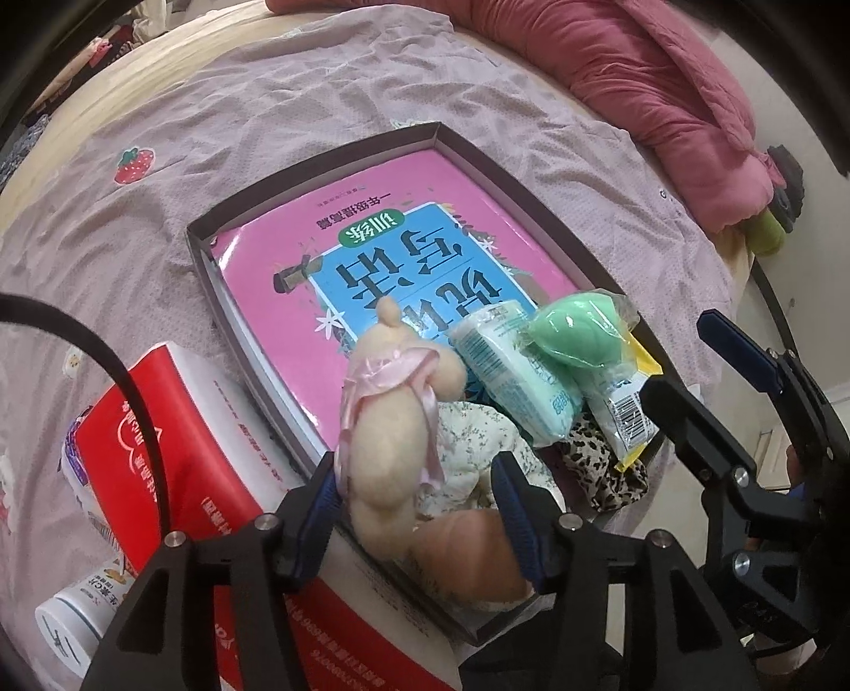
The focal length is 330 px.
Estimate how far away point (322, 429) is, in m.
0.170
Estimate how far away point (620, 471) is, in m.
0.149
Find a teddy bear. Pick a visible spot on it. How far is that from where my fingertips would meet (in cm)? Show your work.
Where the fingertips would meet: pixel (420, 456), depth ≈ 13.1 cm
Teddy bear: pixel (397, 377), depth ≈ 11.1 cm
Ahead = object depth − fingertip depth = 11.1 − 13.1 = -2.0 cm
Right of the fingertips ≈ -0.8 cm
Down from the fingertips ≈ -3.2 cm
Straight-line distance = √(ahead² + right² + down²) = √((-2.0)² + (-0.8)² + (-3.2)²) = 3.9 cm
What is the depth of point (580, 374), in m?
0.162
